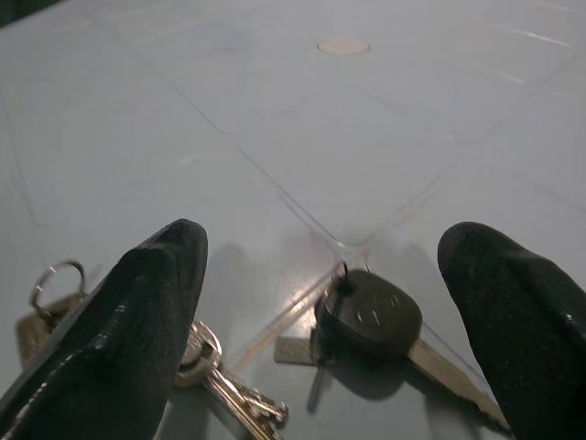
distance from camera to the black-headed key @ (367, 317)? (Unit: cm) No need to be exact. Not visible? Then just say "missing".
12
